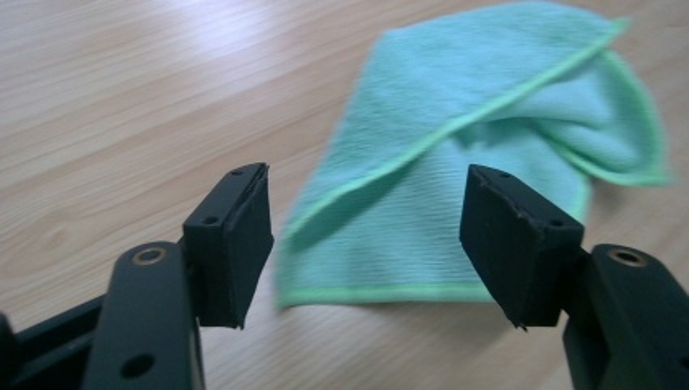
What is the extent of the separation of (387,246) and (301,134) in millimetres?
80

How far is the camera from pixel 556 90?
18.9 cm

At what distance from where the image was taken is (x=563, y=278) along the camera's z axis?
0.074 m

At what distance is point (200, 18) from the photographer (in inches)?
9.12

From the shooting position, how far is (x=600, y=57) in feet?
0.662

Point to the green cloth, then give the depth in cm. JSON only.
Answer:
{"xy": [454, 195], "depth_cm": 14.4}

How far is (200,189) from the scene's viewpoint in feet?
0.577

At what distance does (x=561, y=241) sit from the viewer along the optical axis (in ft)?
0.237

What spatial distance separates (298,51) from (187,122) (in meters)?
0.083

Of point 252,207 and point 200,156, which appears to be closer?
point 252,207

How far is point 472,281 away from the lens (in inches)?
5.07

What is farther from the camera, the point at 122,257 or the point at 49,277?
the point at 49,277

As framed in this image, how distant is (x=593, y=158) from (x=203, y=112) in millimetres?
217

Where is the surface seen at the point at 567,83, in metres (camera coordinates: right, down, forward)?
(0.124, -0.062, 0.194)

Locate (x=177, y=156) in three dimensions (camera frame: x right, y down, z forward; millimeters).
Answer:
(-87, -20, 183)

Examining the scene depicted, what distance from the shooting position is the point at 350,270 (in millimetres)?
161

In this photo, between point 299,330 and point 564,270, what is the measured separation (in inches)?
4.28

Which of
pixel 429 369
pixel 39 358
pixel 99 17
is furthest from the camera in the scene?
pixel 99 17
